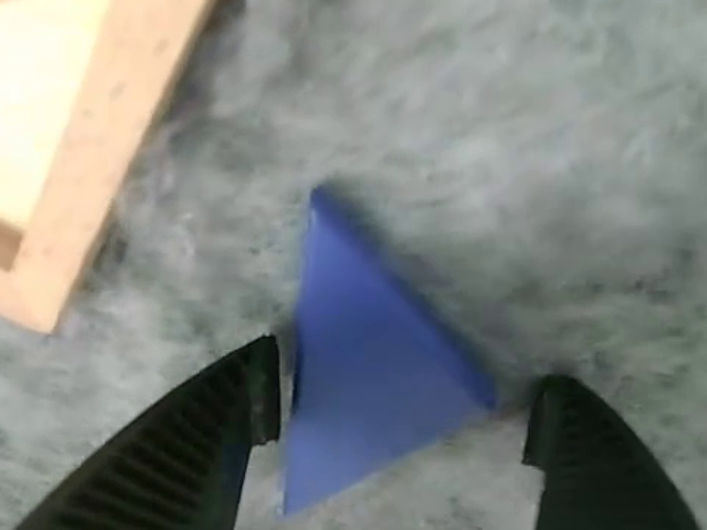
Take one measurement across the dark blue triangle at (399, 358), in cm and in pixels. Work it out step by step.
Real size ≈ 3.4 cm
Opposite edges: (296, 349), (483, 366)
Size in pixels = √((483 - 296)² + (366 - 349)²) = 188 px
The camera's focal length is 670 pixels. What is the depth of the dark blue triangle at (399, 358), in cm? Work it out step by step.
Depth = focal length × real size / size in pixels = 670 × 3.4 / 188 = 12.1 cm
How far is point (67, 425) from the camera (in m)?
0.14
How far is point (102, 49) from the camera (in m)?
0.10
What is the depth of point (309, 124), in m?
0.10
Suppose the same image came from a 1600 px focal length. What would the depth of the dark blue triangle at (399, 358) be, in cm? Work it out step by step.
Depth = focal length × real size / size in pixels = 1600 × 3.4 / 188 = 28.9 cm
